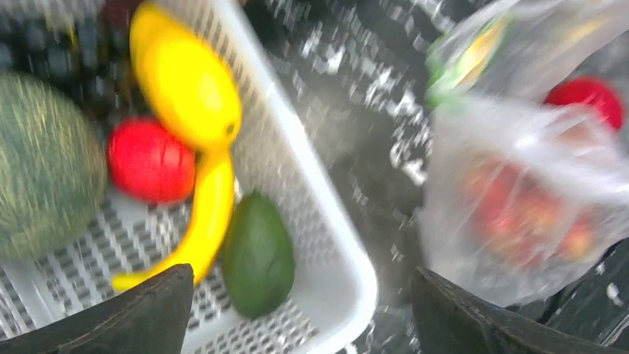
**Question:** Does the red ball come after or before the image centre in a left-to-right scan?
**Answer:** before

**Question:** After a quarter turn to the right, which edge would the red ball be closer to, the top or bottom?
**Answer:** top

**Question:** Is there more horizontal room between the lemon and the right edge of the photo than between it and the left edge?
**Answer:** yes

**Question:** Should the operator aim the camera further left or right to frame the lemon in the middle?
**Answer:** left

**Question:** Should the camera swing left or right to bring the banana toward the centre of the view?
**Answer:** left

